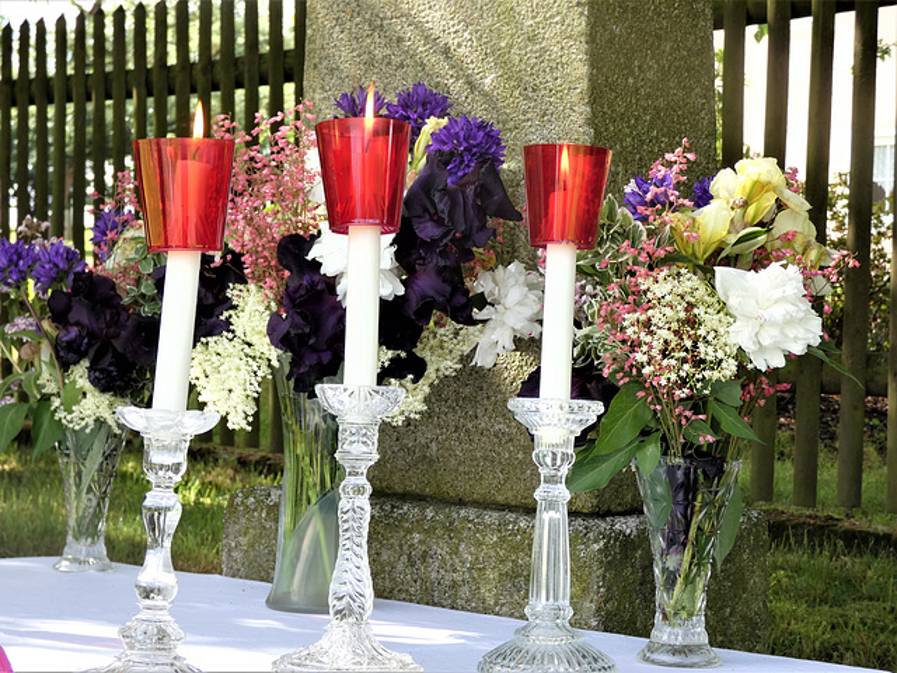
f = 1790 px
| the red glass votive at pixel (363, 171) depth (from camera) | 141 centimeters |
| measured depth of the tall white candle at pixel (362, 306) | 142 centimeters |
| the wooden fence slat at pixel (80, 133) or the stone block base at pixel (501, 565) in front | The stone block base |
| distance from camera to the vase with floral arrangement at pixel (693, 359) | 167 centimeters |
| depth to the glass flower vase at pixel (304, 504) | 190 centimeters |
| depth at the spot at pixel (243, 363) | 187 centimeters |
